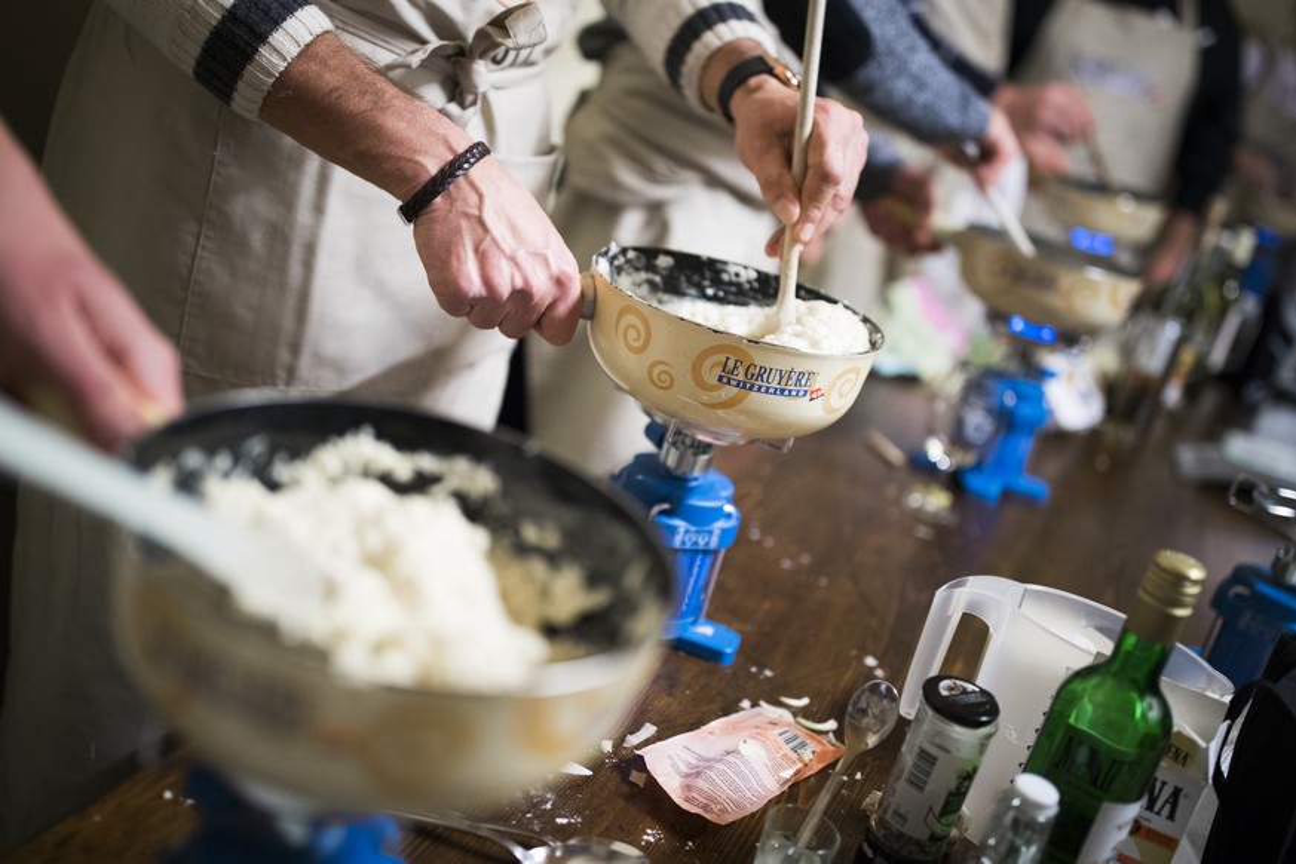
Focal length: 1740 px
[request] How long is the black leather bracelet near column 441, row 181 please (millimetres)? No need to be exact. Tell me briefly.
[reply] About 67 mm, I think.
